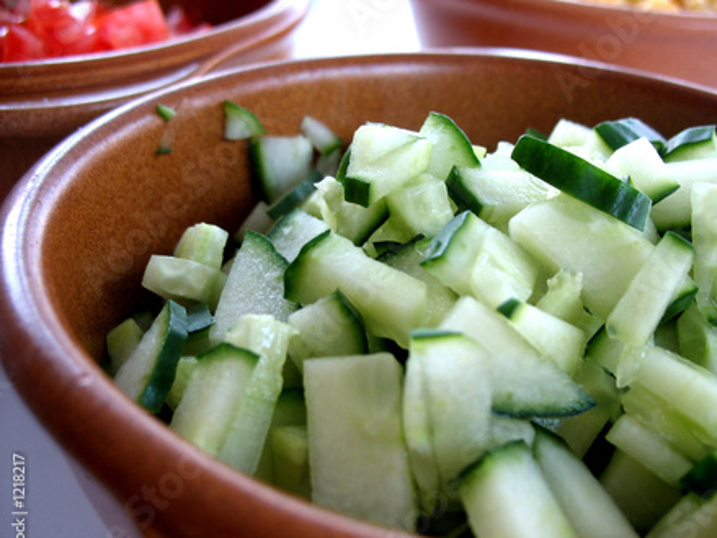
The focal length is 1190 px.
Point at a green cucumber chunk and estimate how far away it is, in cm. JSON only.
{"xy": [583, 180], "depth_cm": 22.7}
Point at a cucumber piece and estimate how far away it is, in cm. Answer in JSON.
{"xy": [445, 409], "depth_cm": 19.9}
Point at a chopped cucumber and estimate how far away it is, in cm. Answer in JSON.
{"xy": [494, 336], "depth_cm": 21.0}
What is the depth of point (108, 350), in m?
0.25
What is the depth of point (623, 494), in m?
0.21
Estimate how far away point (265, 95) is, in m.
0.29
